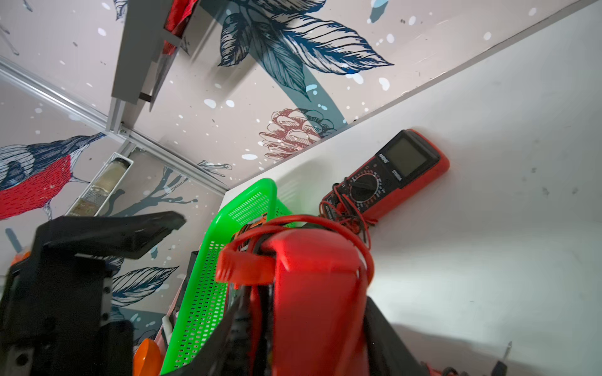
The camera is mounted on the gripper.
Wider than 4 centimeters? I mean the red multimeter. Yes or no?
yes
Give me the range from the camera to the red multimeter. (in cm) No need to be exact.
29 centimeters
